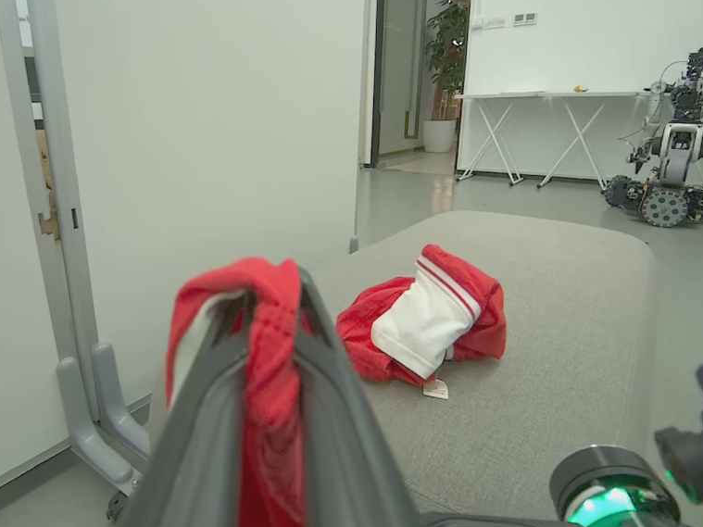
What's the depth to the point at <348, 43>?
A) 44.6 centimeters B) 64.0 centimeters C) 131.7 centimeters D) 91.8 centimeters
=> C
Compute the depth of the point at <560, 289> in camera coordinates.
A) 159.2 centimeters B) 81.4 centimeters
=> B
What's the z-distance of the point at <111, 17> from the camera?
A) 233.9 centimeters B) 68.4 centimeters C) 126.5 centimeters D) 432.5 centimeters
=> B
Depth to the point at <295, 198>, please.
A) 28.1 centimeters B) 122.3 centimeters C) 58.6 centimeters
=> B
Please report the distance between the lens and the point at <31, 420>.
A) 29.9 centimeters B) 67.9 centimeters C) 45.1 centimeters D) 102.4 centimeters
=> B
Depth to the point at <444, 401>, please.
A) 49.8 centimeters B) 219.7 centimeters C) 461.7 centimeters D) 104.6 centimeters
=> A
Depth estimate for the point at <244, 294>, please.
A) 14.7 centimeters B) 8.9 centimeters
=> B
